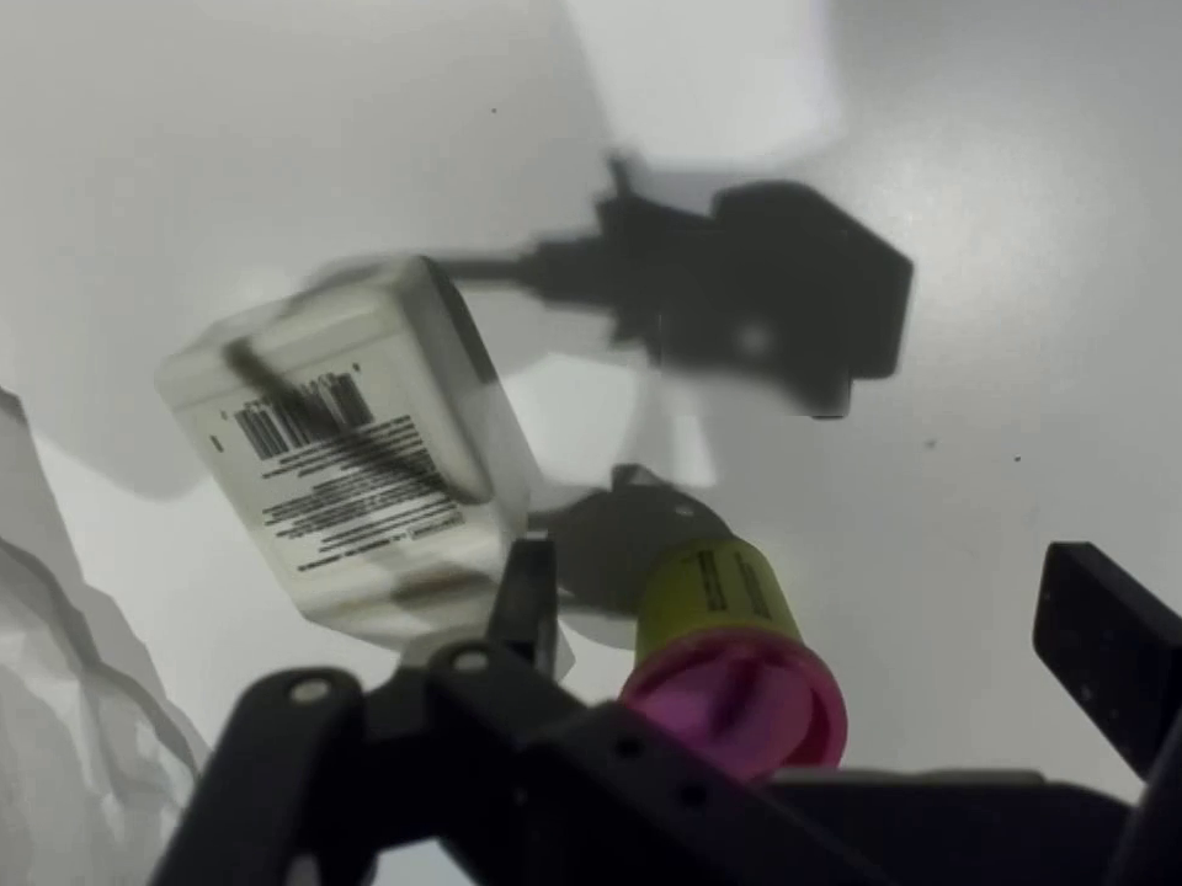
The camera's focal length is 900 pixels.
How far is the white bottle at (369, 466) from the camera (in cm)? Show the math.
Real span ≈ 6.7 cm
Opposite edges: (243, 524), (508, 403)
Span in pixels = √((508 - 243)² + (524 - 403)²) = 291 px
Depth = focal length · real span / span in pixels = 900 · 6.7 / 291 = 20.7 cm
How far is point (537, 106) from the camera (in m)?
0.194
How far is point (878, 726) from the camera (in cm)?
27.6
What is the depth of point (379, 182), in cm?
20.1
